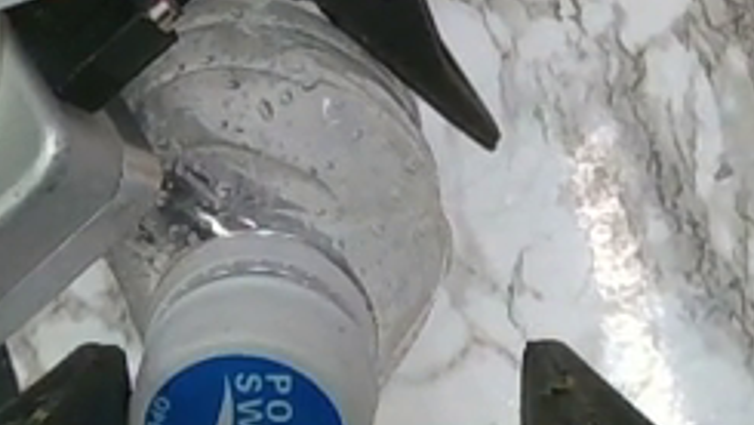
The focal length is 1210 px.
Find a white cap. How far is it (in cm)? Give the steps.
Position in the image: (260, 371)
Endpoints: (142, 365), (373, 403)
Apparent size = √((373 - 142)² + (403 - 365)²) = 234 px
Physical size ≈ 2.8 cm
Depth = focal length × physical size / apparent size = 1210 × 2.8 / 234 = 14.5 cm
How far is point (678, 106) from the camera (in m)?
0.434
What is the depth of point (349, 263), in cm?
17.8
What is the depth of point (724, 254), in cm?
44.2
